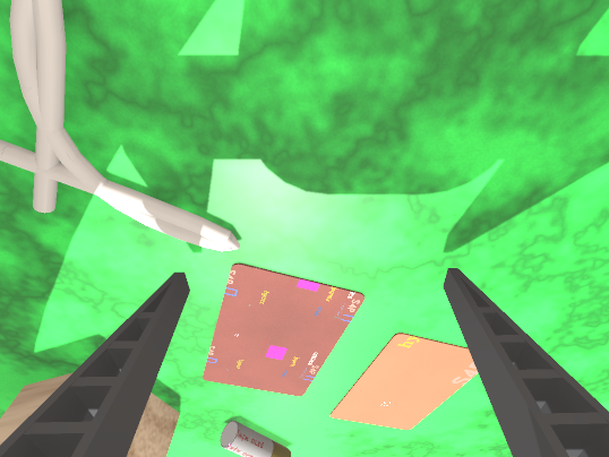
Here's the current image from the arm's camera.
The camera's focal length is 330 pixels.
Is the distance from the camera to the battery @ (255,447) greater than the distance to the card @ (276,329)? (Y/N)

Y

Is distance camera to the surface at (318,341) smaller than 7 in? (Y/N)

Y

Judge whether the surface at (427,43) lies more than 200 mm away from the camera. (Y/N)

N

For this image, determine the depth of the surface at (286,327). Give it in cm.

about 14.4 cm

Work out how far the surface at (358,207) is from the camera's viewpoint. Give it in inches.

about 4.2 in

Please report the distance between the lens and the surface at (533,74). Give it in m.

about 0.081 m

